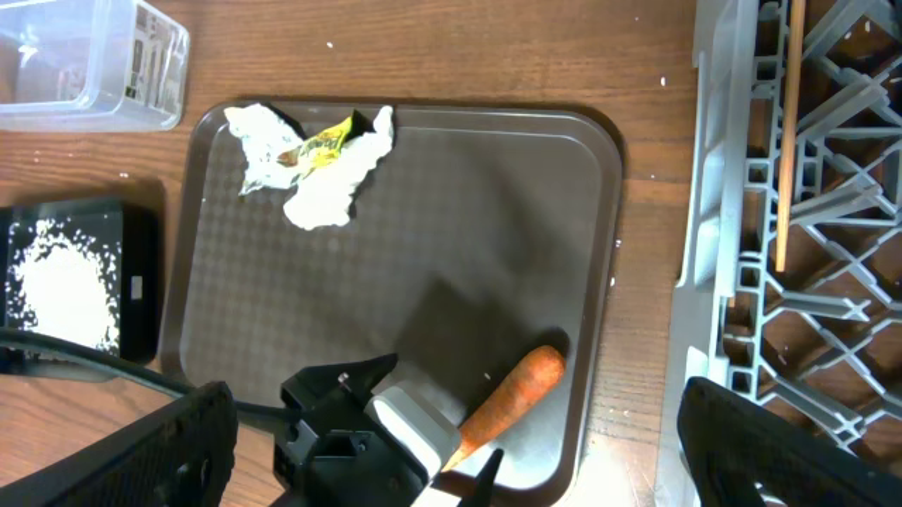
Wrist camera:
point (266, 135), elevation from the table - 0.8 inches
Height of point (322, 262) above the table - 0.0 inches
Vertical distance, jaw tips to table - 10.3 inches
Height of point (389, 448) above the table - 6.8 inches
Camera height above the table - 13.9 inches
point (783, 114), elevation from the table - 0.8 inches
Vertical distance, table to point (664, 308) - 0.0 inches
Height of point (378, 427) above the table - 6.7 inches
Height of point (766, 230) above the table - 0.7 inches
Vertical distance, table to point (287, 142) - 0.7 inches
